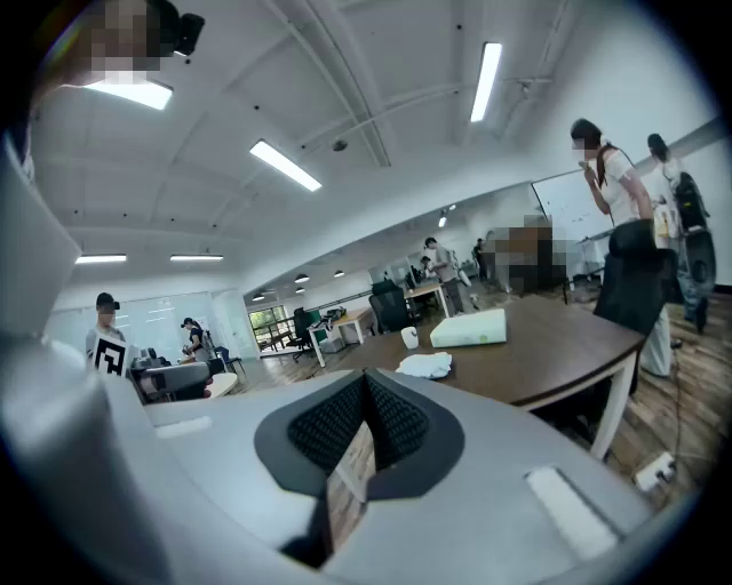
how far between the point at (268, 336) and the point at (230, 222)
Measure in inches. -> The straight-line distance between the point at (268, 336) and the point at (230, 222) is 146.8 inches.
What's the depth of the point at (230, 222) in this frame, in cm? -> The point at (230, 222) sits 352.4 centimetres from the camera.
